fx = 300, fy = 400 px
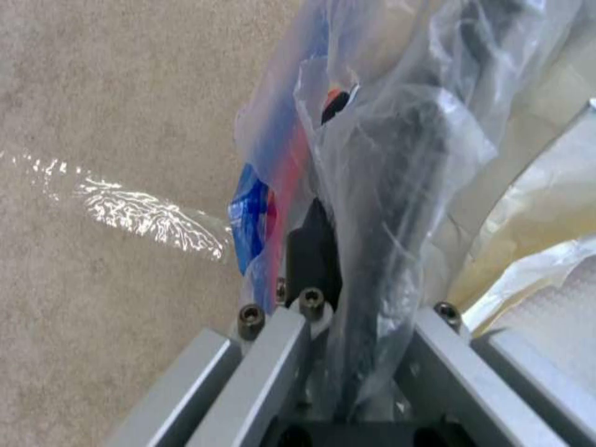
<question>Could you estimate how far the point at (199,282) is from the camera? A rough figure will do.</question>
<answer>approximately 39 cm</answer>
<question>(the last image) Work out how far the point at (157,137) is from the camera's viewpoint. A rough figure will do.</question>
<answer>approximately 40 cm</answer>
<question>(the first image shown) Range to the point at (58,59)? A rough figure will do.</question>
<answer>approximately 39 cm</answer>
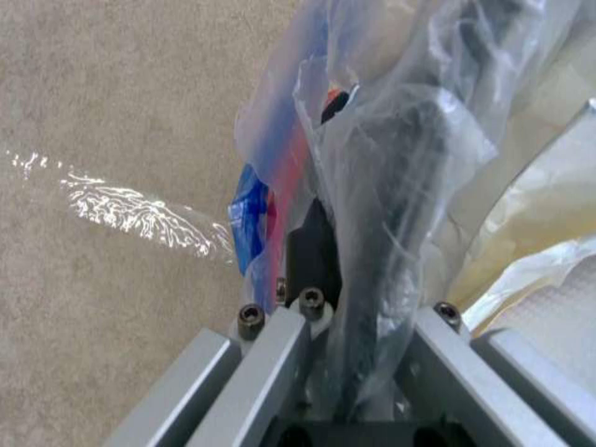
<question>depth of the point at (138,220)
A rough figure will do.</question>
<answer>approximately 38 cm</answer>
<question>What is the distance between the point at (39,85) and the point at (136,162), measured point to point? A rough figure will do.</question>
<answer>approximately 13 cm</answer>
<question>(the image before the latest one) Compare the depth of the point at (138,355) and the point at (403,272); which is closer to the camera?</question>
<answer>the point at (403,272)</answer>
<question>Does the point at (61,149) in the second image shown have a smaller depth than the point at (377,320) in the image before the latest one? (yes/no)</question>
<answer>no</answer>
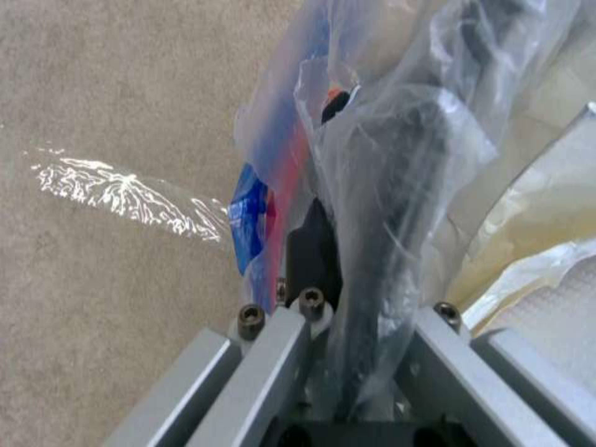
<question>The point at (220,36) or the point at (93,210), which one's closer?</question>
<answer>the point at (93,210)</answer>
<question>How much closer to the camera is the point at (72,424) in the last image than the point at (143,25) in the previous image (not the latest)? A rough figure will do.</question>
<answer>9 cm</answer>
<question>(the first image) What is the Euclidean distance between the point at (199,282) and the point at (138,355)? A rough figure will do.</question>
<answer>approximately 10 cm</answer>
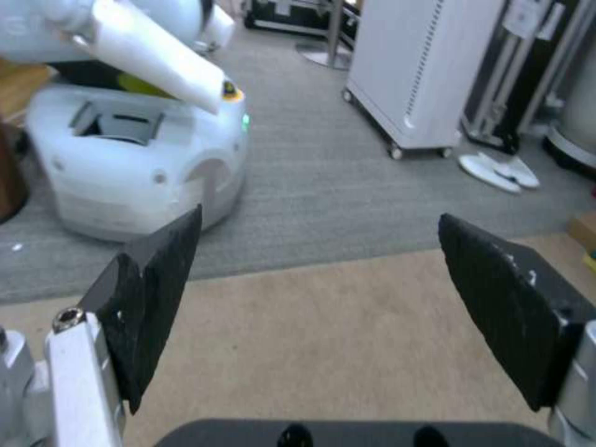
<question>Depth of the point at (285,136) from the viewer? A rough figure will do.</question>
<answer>approximately 133 cm</answer>
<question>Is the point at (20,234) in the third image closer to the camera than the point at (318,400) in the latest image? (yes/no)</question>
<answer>yes</answer>
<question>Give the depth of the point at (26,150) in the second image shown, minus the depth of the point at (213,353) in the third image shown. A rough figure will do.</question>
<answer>28 cm</answer>
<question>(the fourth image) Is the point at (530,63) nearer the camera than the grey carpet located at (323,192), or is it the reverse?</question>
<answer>the grey carpet located at (323,192)</answer>
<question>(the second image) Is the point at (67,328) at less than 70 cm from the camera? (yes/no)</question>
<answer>yes</answer>
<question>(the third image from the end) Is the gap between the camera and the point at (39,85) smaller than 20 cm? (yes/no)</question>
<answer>no</answer>
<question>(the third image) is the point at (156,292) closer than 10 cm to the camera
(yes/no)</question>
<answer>no</answer>
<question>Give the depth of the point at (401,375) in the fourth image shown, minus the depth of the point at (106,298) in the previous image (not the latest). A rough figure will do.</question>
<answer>34 cm</answer>
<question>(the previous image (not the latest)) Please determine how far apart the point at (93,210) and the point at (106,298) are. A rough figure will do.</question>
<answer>approximately 8 cm</answer>
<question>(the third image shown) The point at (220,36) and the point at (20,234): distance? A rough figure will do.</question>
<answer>approximately 29 cm</answer>
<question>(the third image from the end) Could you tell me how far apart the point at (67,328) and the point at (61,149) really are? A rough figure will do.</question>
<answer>approximately 16 cm</answer>
